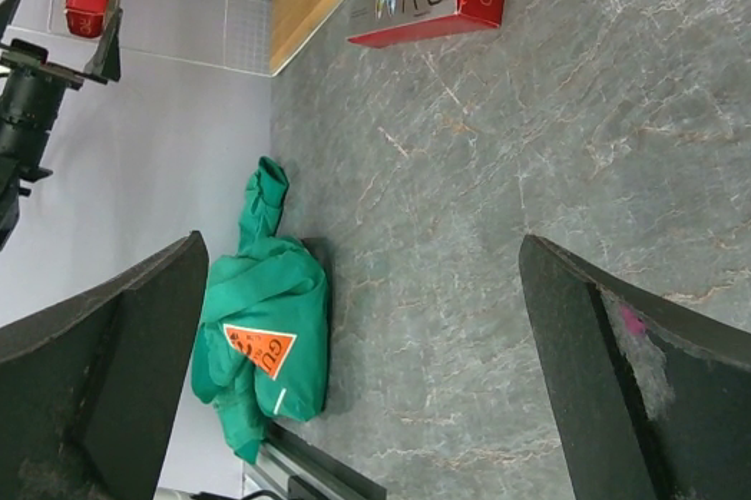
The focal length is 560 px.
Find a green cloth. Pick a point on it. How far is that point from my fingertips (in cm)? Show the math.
Where the fingertips would meet: pixel (362, 248), depth ≈ 14.9 cm
Green cloth: pixel (265, 301), depth ≈ 60.7 cm
Forward = object depth − fingertip depth = 60.7 − 14.9 = 45.8 cm
Right of the fingertips ≈ -11.1 cm
Down from the fingertips ≈ 12.2 cm
Straight-line distance = √(forward² + right² + down²) = √(45.8² + (-11.1)² + 12.2²) = 48.7 cm
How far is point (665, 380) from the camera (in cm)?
7.8
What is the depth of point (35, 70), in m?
0.576
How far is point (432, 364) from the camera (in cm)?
44.6
